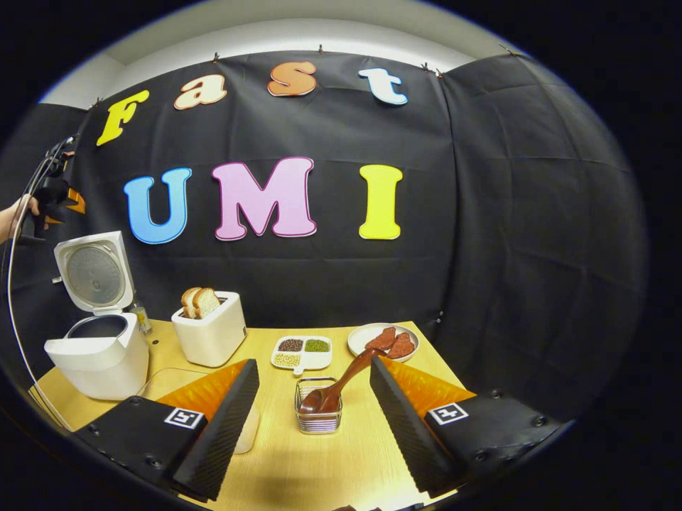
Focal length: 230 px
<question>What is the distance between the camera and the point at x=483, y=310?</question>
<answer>74.5 centimetres</answer>
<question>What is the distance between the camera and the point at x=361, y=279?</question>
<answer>82.8 centimetres</answer>
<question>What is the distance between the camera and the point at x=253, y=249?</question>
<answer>72.9 centimetres</answer>
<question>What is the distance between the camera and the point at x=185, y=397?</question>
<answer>6.9 centimetres</answer>
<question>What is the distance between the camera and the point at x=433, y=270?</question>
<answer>89.3 centimetres</answer>
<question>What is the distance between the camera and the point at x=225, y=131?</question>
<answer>62.2 centimetres</answer>
